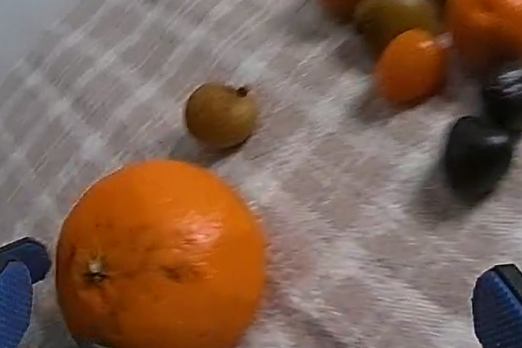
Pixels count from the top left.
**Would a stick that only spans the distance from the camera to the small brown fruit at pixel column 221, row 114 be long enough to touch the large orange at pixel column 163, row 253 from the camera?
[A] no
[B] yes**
B

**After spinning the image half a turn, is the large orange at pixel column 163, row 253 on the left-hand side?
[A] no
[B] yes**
A

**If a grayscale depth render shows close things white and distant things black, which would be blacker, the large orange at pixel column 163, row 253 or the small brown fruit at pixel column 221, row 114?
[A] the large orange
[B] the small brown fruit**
B

